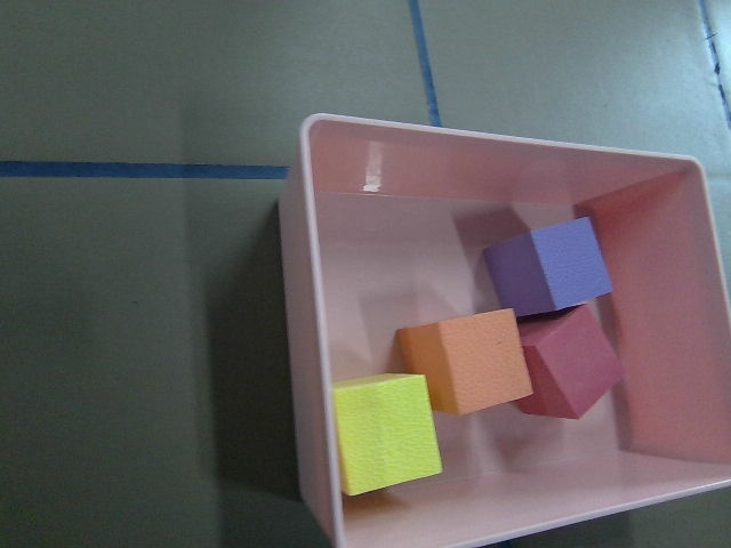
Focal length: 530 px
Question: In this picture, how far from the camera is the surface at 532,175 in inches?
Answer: approx. 15.7 inches

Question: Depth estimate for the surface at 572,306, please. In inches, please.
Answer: approx. 15.8 inches

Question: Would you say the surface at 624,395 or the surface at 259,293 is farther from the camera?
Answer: the surface at 624,395

